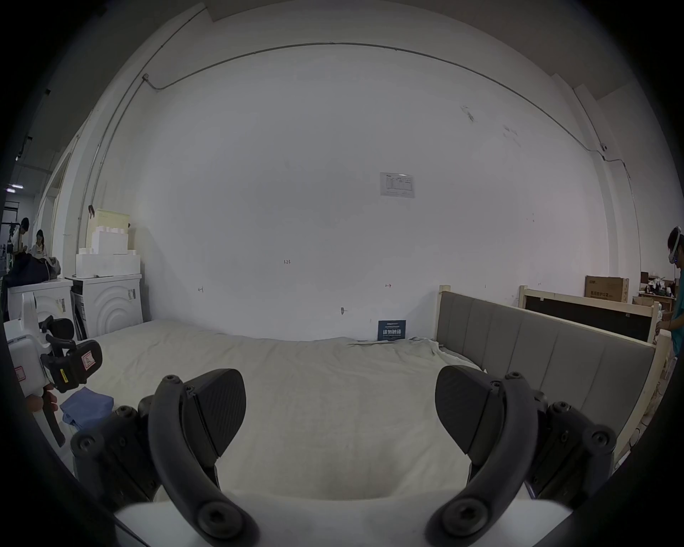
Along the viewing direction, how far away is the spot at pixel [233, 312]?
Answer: 117.7 cm.
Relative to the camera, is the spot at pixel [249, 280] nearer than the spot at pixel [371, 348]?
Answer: No.
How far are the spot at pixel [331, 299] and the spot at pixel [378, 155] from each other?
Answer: 97.1 cm.
